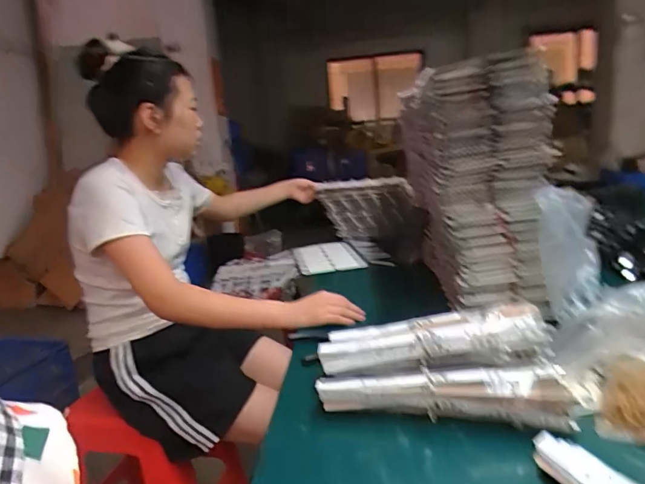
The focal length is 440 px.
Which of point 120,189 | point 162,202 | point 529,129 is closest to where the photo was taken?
point 529,129

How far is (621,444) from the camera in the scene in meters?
0.488

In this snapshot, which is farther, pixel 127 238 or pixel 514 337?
pixel 127 238

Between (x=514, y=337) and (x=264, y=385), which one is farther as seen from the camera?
(x=264, y=385)

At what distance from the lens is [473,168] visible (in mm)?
778

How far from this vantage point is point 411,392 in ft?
1.737

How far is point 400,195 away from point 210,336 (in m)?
0.718

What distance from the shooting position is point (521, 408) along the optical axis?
1.632 ft

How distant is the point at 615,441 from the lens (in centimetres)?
49.1

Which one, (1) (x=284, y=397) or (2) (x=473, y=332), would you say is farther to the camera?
(1) (x=284, y=397)

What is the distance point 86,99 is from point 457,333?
89.8cm

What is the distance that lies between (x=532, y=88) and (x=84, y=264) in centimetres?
93.6

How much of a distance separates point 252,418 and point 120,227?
0.518 meters

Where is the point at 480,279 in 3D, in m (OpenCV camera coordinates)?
(0.287, 0.069, 0.807)

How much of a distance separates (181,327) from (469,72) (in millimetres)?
812

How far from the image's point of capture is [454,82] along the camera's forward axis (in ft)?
2.481

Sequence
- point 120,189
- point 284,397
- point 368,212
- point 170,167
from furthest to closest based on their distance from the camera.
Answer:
point 368,212, point 170,167, point 120,189, point 284,397

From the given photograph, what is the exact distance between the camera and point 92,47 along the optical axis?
0.893 m

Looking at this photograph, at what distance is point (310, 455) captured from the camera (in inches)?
19.45

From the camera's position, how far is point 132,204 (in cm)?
88.8

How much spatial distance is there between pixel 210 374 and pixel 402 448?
24.84 inches

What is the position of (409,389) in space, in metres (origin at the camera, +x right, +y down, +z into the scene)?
(0.104, 0.177, 0.532)

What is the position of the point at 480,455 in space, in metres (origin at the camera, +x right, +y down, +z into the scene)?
(0.170, 0.230, 0.479)
